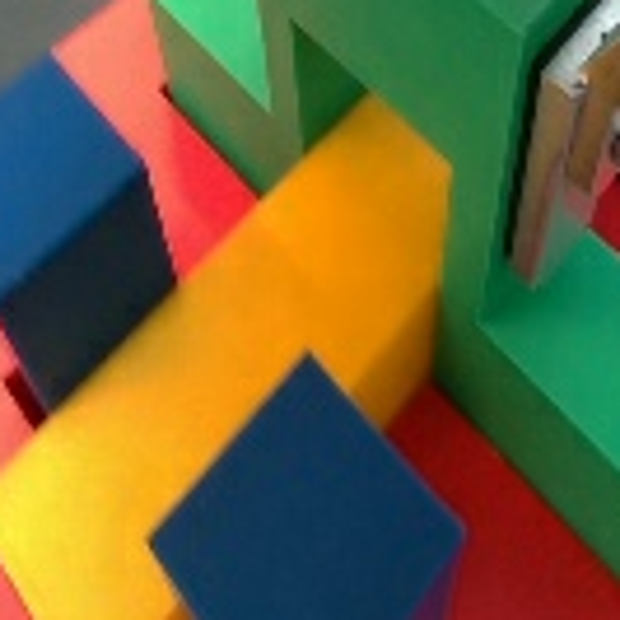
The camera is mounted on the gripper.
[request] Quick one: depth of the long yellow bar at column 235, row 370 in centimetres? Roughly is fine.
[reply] 14 centimeters
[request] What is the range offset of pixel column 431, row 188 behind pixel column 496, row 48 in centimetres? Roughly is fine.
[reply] 5 centimeters
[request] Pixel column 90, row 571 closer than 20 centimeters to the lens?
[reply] yep
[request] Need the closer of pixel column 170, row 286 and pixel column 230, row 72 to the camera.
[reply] pixel column 170, row 286
